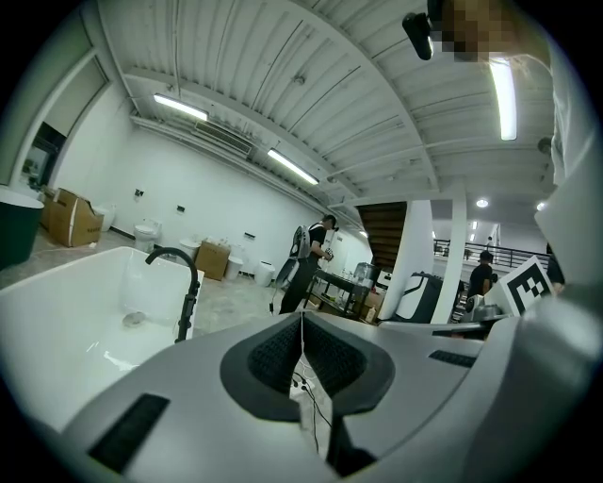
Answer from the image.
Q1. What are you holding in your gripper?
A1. Nothing

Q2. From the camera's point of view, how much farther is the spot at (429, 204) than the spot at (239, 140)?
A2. ~0.77 meters

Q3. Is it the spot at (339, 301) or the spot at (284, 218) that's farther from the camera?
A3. The spot at (284, 218)

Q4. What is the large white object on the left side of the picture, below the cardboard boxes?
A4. A bathtub

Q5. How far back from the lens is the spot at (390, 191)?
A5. ~2.45 meters

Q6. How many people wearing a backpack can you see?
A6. One

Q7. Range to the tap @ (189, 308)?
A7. ~0.35 meters

